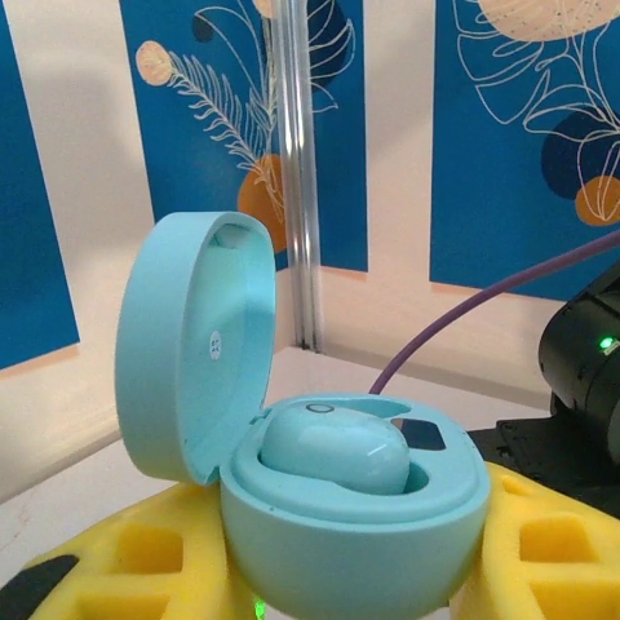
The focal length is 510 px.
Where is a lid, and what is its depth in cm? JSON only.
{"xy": [169, 380], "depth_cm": 6.7}
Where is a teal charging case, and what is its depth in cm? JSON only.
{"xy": [330, 552], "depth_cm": 6.5}
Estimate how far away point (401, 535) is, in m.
0.064
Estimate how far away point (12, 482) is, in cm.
55.0
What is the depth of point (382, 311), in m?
0.847
